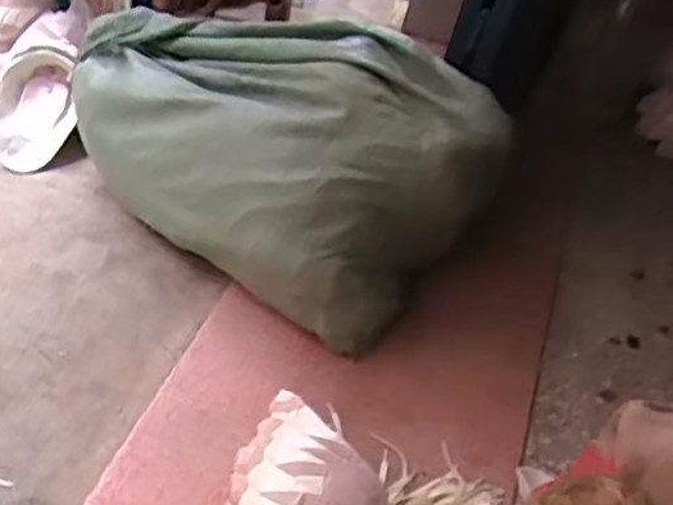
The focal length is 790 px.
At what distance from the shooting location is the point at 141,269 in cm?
133.1

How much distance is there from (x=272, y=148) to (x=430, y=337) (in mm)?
383

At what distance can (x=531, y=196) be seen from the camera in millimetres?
1394

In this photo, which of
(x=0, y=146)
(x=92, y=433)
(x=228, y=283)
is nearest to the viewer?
(x=92, y=433)

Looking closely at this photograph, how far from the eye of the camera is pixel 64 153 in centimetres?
156.1

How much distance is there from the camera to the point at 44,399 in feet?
3.629

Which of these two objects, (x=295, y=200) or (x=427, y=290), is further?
(x=427, y=290)

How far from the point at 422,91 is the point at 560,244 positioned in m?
0.419

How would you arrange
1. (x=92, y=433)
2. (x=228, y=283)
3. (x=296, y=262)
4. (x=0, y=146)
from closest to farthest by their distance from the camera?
(x=92, y=433) < (x=296, y=262) < (x=228, y=283) < (x=0, y=146)

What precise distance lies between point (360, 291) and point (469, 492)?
0.314 meters

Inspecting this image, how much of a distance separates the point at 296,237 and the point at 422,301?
236 millimetres

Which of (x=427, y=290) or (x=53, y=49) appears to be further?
(x=53, y=49)

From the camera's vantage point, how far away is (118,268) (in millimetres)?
1321

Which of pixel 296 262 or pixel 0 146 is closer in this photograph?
pixel 296 262

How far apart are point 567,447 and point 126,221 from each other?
32.05 inches

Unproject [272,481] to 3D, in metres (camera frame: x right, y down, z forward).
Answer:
(-0.072, 0.255, 0.881)

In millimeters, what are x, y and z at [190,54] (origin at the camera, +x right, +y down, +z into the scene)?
(-252, -342, 1352)

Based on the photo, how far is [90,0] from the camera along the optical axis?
1.663 metres

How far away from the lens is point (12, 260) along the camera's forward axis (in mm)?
1309

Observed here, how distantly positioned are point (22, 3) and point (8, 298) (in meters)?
0.695

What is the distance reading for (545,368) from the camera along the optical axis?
1314mm

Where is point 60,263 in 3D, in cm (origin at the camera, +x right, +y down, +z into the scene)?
(-46.6, 1.8, 130.6)

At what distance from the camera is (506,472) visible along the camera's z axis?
1.157m
